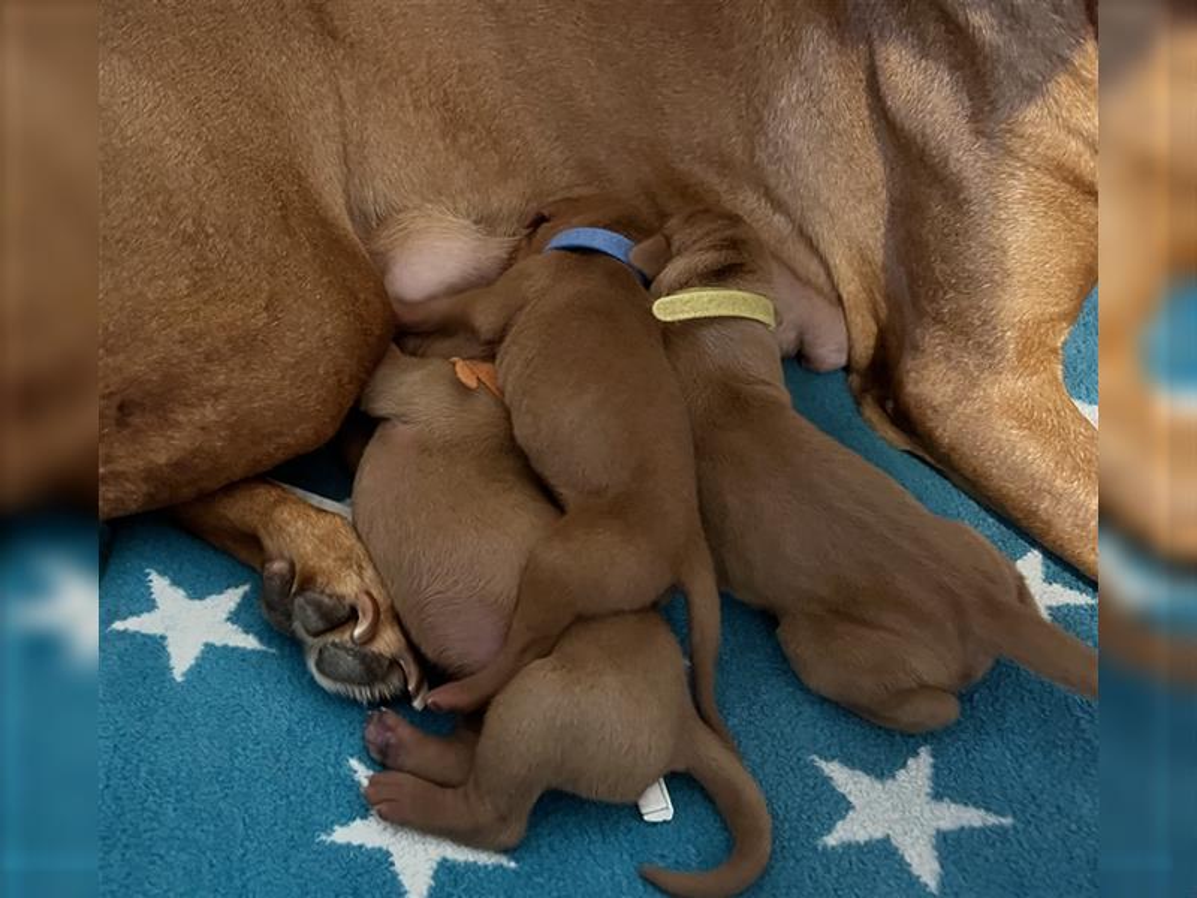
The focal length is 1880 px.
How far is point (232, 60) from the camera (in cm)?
78.5
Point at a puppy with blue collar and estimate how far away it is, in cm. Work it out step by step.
Location: (590, 439)
Edge pixels: (558, 205), (711, 726)
Span in the image = √((711 - 558)² + (726 - 205)²) = 543 px
Physical span ≈ 20.0 cm
Depth = focal length × physical span / span in the image = 1880 × 20.0 / 543 = 69.2 cm
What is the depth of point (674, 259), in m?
0.788
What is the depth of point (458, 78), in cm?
85.2
